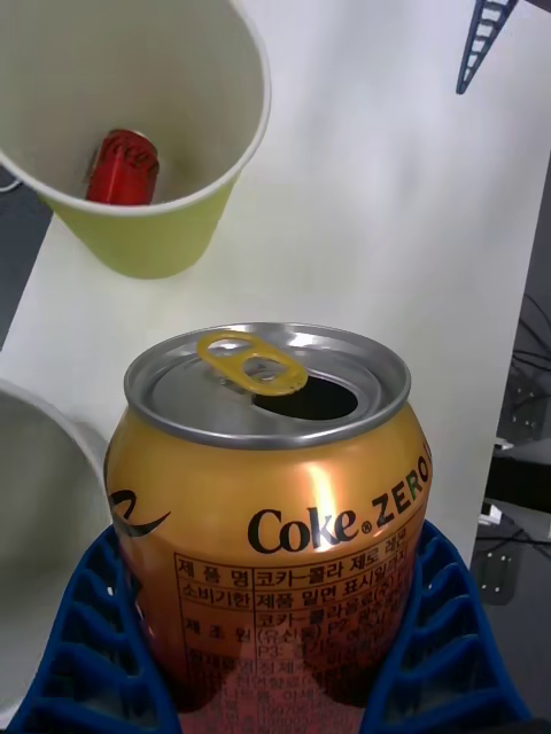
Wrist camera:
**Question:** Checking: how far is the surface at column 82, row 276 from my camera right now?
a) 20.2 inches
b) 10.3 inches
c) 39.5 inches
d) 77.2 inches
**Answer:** a

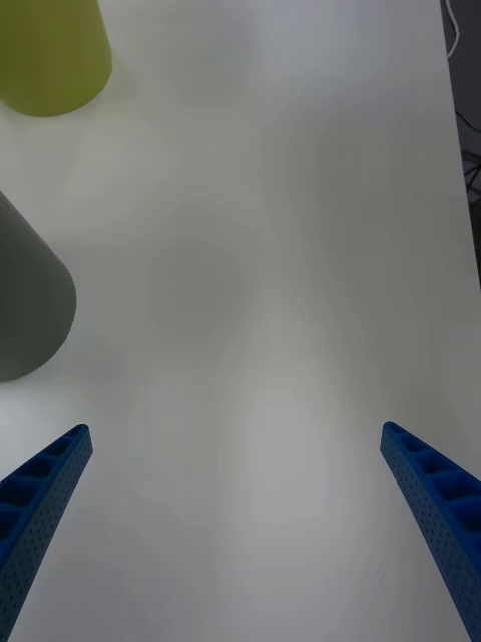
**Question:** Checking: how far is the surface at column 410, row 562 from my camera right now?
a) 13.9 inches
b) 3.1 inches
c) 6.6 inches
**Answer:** a

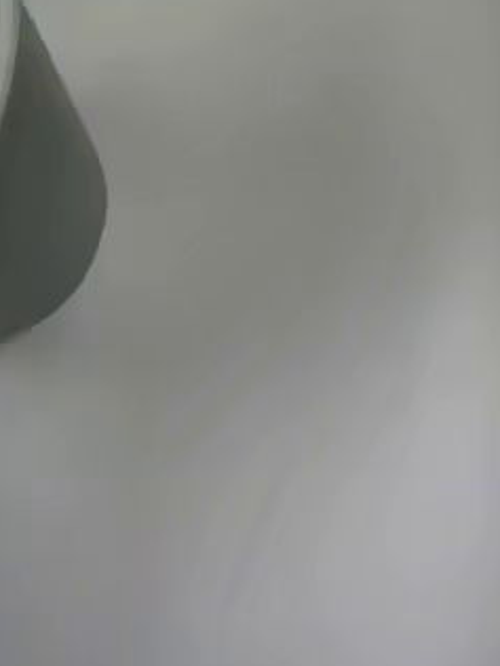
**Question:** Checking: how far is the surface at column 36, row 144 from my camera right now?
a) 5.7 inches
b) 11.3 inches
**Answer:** b

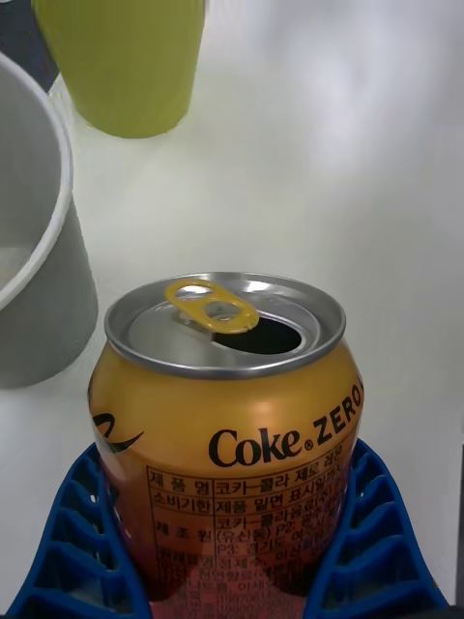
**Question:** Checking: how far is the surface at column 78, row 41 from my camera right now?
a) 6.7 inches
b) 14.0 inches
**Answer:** b

